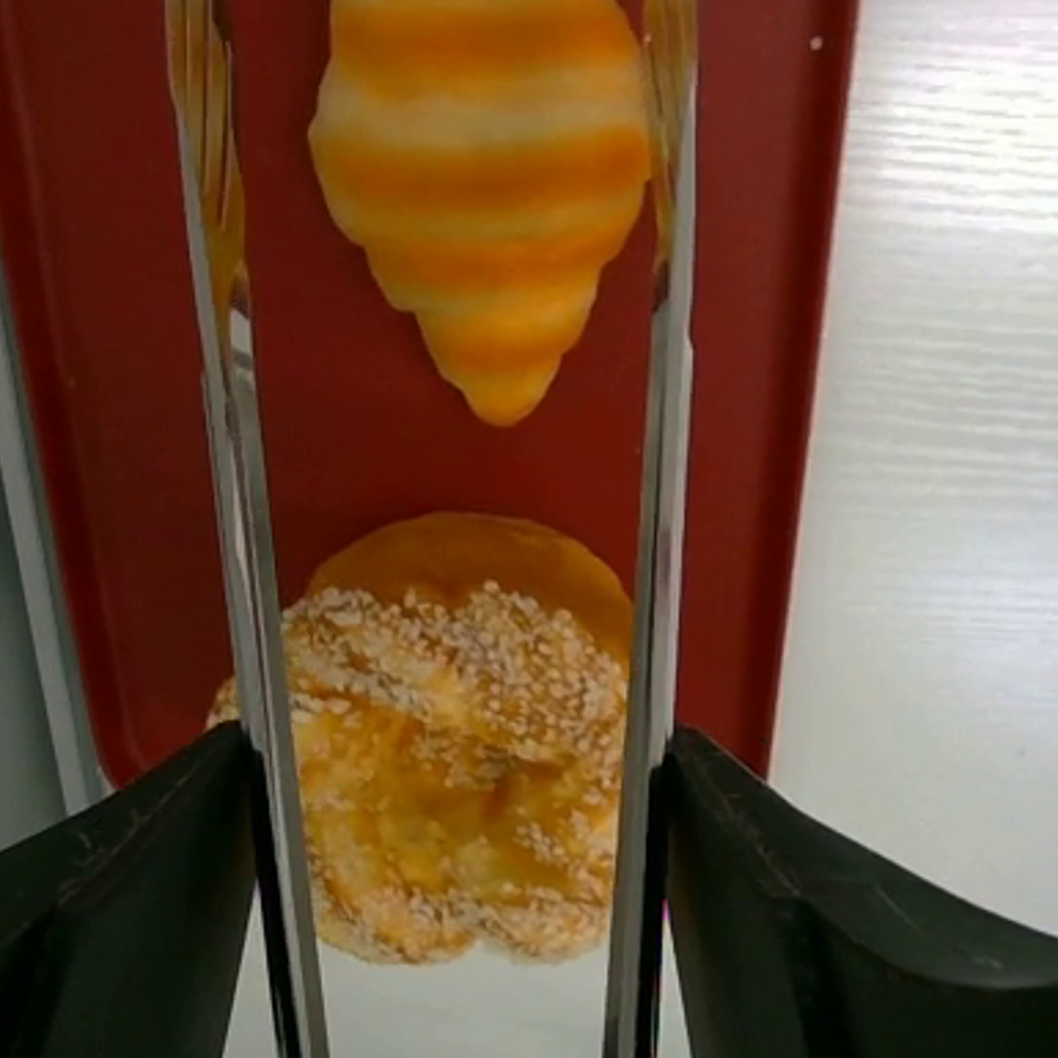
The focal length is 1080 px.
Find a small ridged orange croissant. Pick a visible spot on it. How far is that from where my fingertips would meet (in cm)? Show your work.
Where the fingertips would meet: at (458, 748), depth ≈ 14.9 cm
Small ridged orange croissant: at (485, 160), depth ≈ 23.6 cm
Forward = object depth - fingertip depth = 23.6 - 14.9 = 8.7 cm
Right of the fingertips ≈ 0.2 cm
Down from the fingertips ≈ -11.8 cm
Total distance = √(forward² + right² + down²) = √(8.7² + 0.2² + (-11.8)²) = 14.7 cm
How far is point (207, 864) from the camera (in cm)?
12.4
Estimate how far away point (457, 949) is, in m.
0.30
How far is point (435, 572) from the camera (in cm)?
28.1
